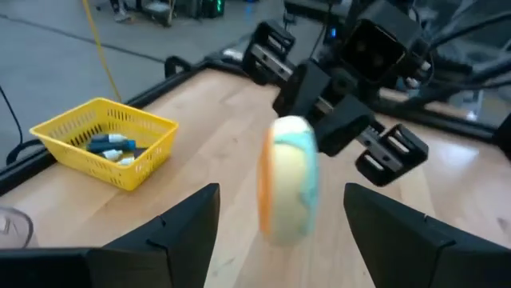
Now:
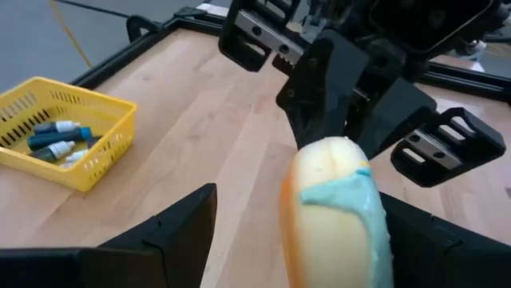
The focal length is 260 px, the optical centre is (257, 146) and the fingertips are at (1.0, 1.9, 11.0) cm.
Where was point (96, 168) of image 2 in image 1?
[140, 173]
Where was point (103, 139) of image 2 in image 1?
[148, 150]
